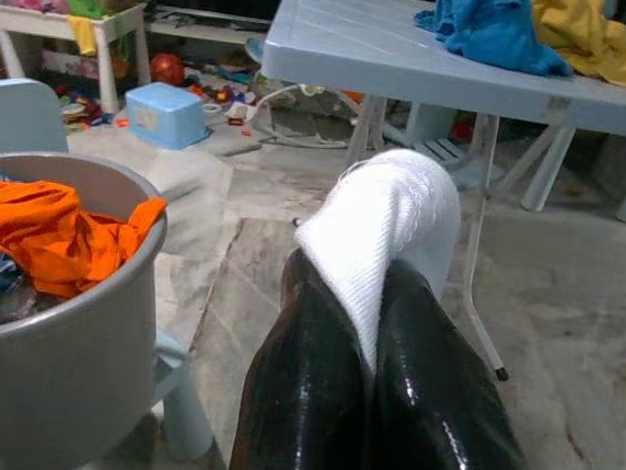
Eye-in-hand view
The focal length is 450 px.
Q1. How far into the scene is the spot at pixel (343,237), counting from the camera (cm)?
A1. 7.6 cm from the camera.

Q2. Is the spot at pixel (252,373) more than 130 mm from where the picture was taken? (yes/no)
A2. No.

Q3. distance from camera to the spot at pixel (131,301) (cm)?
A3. It's roughly 44.6 cm from the lens.

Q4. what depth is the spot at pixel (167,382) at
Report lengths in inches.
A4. Around 27.0 in.

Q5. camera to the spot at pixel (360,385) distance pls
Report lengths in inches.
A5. Somewhere near 2.4 in.

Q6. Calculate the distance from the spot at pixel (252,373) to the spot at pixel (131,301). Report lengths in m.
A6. About 0.421 m, straight-line.

